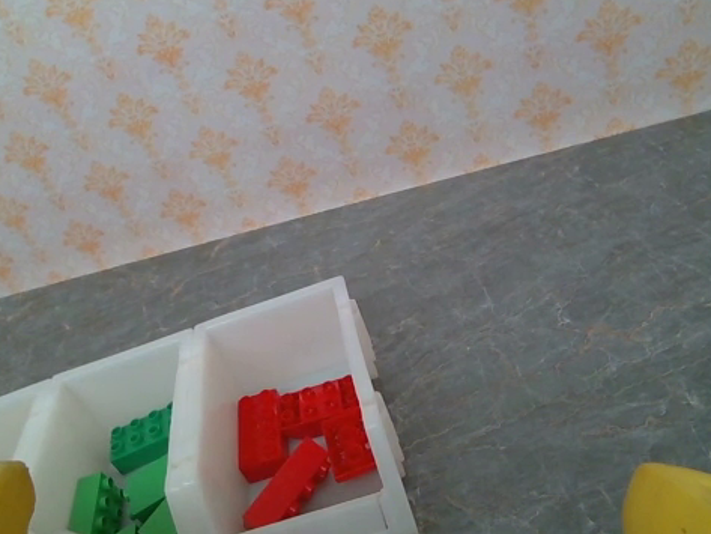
What's the depth of the surface at (146, 199) in this frame?

700 millimeters

Which is more close to camera, the surface at (591, 319) or the surface at (393, 91)?

the surface at (591, 319)

Farther one, the surface at (346, 151) or the surface at (435, 251)?

the surface at (346, 151)

